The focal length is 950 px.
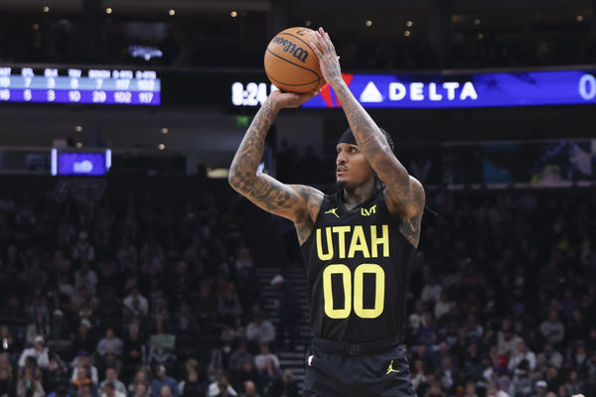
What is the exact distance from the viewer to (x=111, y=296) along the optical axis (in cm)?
1653

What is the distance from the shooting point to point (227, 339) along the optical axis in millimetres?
15797

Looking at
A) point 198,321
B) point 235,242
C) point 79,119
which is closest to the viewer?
point 198,321

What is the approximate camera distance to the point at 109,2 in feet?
83.2

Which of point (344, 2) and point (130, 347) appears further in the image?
point (344, 2)

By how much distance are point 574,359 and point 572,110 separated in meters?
7.25

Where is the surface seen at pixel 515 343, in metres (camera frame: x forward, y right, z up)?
(15.77, 3.62, -2.43)

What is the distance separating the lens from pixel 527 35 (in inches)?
1067

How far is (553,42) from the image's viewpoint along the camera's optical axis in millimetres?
23922

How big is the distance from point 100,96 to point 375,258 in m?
16.4

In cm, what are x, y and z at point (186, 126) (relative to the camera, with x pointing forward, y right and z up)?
(2609, -308, 199)

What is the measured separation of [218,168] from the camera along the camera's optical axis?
72.6 feet

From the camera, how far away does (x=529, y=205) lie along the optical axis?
2097cm

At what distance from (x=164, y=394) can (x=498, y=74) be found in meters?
11.0

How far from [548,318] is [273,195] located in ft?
43.9

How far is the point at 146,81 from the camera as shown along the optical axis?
65.8 ft

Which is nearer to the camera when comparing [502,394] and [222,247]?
[502,394]

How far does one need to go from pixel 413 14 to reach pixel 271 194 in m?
23.6

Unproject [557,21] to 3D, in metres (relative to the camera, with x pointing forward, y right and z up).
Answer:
(26.88, 7.38, 5.04)

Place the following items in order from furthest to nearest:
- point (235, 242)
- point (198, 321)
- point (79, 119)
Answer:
point (79, 119) → point (235, 242) → point (198, 321)

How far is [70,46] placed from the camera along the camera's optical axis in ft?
79.6

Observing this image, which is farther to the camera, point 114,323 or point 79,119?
point 79,119

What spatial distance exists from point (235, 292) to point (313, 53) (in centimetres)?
1361
